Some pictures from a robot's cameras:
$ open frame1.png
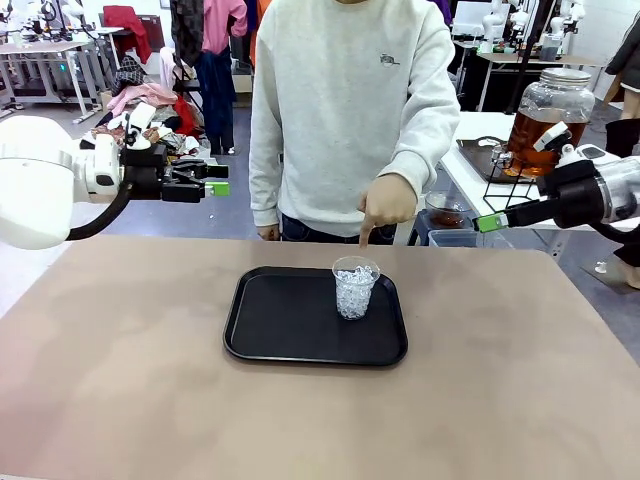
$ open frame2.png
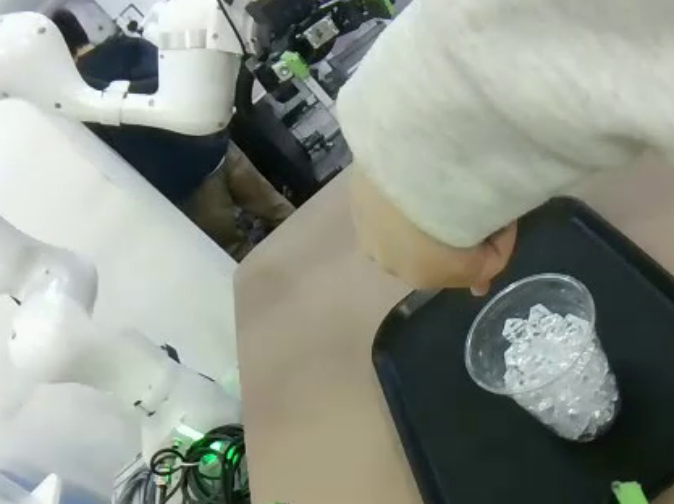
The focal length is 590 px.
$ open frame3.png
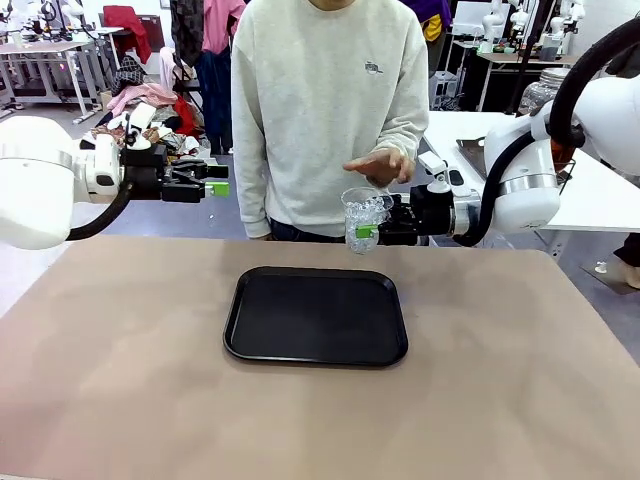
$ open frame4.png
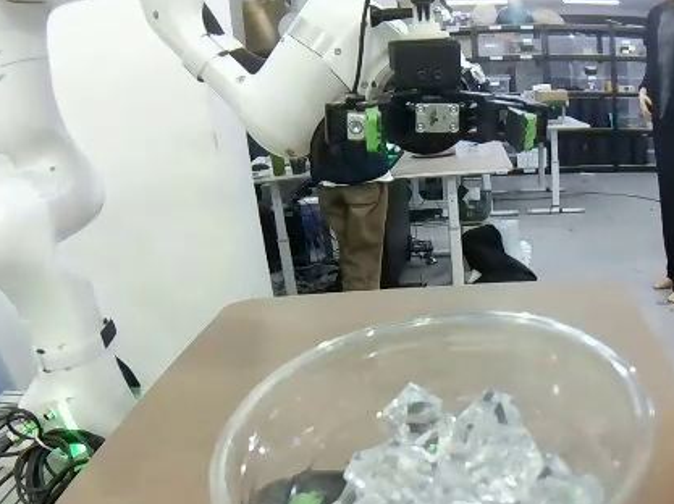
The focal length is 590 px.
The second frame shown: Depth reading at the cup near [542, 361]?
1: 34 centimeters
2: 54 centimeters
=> 1
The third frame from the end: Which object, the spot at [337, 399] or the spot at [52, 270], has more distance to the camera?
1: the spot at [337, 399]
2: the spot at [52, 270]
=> 2
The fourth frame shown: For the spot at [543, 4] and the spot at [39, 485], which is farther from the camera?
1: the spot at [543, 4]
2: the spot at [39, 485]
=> 1
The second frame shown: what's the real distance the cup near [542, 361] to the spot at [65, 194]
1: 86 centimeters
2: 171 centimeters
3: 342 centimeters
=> 2
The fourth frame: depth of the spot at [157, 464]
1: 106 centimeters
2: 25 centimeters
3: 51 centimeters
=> 3
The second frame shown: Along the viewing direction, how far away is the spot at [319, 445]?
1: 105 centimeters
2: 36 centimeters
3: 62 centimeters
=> 3
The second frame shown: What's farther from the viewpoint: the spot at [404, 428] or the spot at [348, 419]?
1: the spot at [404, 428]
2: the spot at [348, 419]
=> 2
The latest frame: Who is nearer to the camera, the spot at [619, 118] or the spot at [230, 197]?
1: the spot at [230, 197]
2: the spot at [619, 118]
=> 1
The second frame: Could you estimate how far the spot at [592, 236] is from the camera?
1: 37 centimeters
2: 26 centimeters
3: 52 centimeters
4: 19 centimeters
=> 3
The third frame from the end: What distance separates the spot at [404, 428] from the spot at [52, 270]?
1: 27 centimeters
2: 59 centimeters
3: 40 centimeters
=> 2
